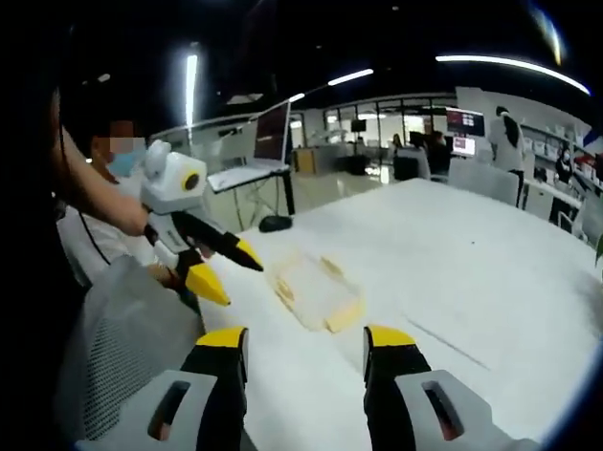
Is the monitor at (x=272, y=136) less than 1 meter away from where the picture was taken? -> Yes
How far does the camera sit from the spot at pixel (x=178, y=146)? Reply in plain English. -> Depth: 4.58 meters.
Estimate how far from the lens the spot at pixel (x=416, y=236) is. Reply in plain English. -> Approximately 0.45 meters.
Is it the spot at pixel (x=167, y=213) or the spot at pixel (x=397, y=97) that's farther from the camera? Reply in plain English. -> The spot at pixel (x=397, y=97) is the more distant one.
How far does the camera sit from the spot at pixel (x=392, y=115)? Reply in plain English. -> 4.60 meters.
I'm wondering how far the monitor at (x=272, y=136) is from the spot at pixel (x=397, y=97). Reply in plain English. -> Around 5.58 meters.
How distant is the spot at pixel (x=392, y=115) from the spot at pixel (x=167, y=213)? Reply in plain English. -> roughly 5.98 meters
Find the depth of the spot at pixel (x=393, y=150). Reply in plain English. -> About 4.64 meters from the camera.
